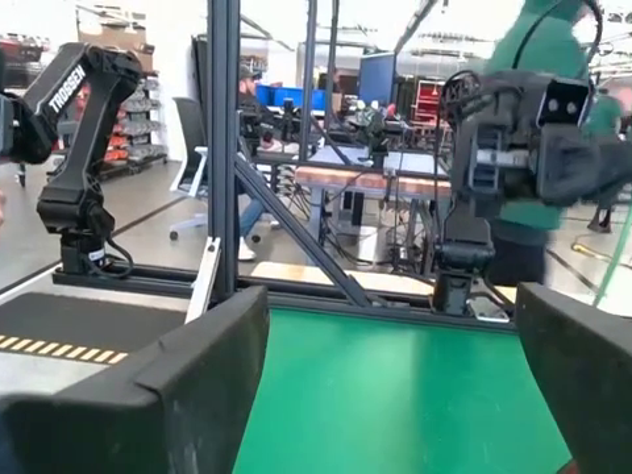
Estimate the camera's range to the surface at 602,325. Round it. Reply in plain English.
Maybe 8 cm.
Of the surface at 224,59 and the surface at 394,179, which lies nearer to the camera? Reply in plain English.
Looks like the surface at 224,59.
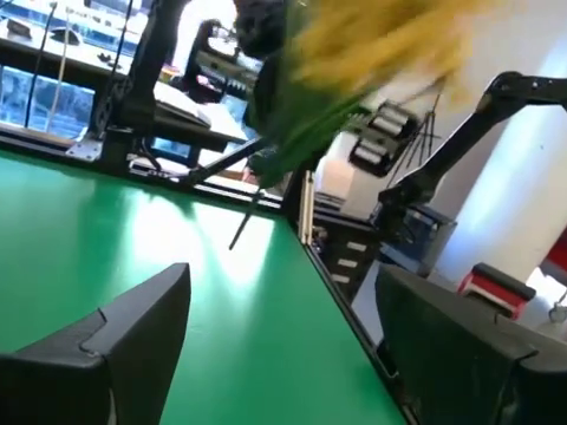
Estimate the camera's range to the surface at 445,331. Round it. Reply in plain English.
Maybe 8 cm.
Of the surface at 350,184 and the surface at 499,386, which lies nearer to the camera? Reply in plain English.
Looks like the surface at 499,386.
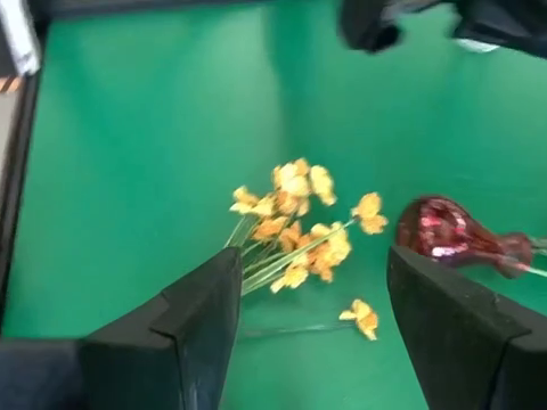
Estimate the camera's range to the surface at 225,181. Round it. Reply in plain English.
Maybe 38 cm.
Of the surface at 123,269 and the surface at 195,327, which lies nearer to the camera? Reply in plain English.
Looks like the surface at 195,327.
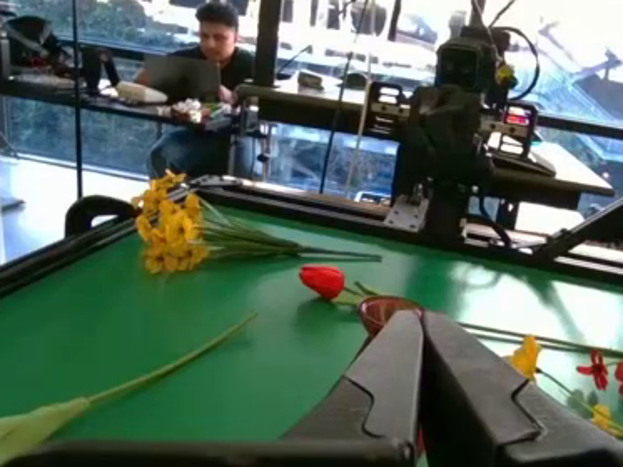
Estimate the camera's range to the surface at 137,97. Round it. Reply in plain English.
Maybe 226 cm.
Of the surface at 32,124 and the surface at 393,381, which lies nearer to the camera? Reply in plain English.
Looks like the surface at 393,381.
